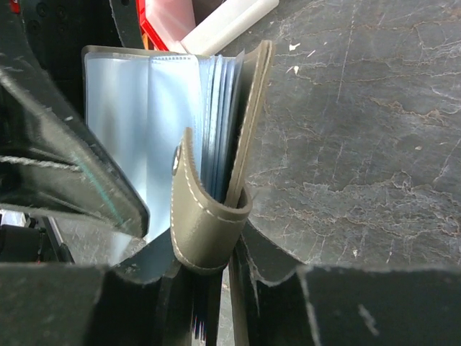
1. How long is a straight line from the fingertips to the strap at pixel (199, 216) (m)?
0.072 meters.
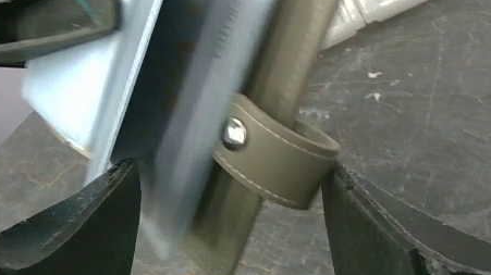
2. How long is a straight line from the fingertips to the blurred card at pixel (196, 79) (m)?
0.030 meters.
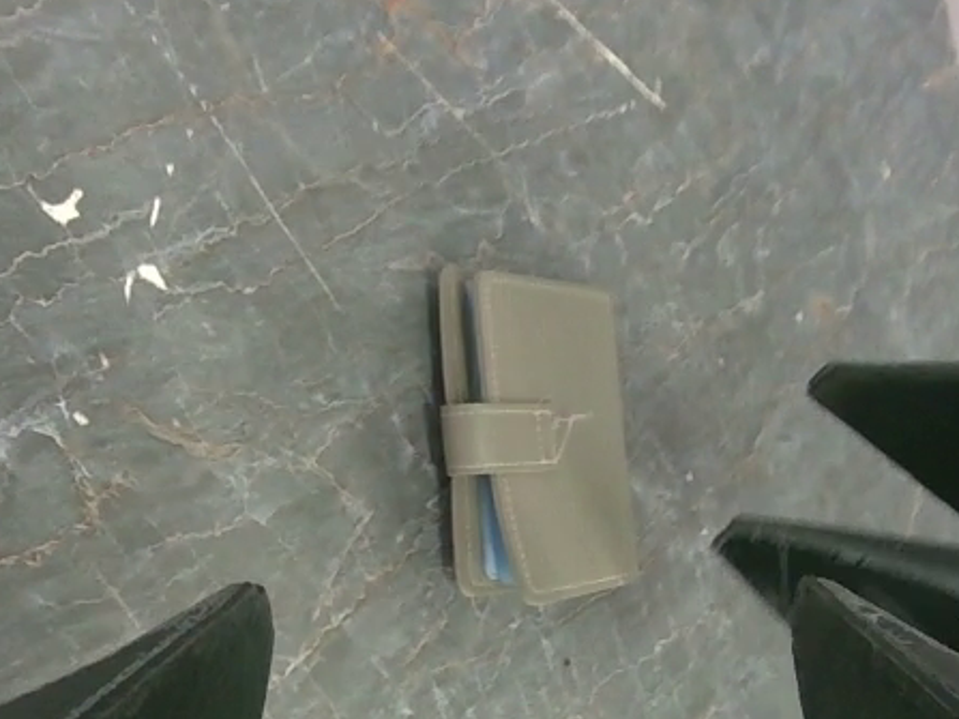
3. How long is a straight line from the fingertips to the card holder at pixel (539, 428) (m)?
0.151 meters.
